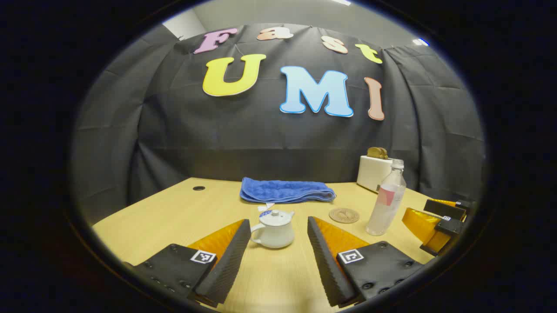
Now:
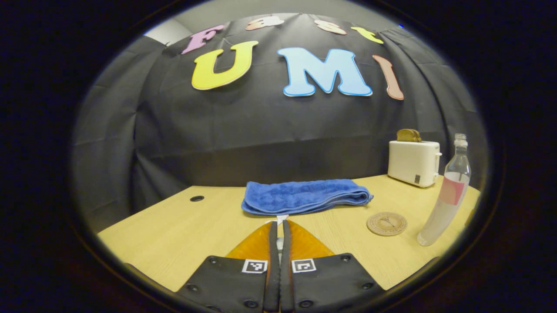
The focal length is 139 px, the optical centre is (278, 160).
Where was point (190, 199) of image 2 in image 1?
[193, 188]
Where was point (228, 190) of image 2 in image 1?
[224, 183]
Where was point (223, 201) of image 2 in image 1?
[222, 191]
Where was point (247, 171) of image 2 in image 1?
[242, 169]
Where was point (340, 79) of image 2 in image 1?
[328, 100]
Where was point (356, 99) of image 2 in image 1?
[338, 119]
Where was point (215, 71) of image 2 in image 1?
[225, 80]
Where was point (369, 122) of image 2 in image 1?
[346, 139]
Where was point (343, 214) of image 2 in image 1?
[313, 206]
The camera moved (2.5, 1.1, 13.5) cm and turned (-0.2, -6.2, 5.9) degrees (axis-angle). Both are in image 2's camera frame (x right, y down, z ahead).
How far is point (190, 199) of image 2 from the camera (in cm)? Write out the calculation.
Same point in image 1: (193, 188)
Lens distortion: too large to triangulate
Depth by eye ≈ 44.3 cm
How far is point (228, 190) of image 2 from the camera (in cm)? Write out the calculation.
Same point in image 1: (224, 183)
Lens distortion: too large to triangulate
Depth by eye ≈ 54.7 cm
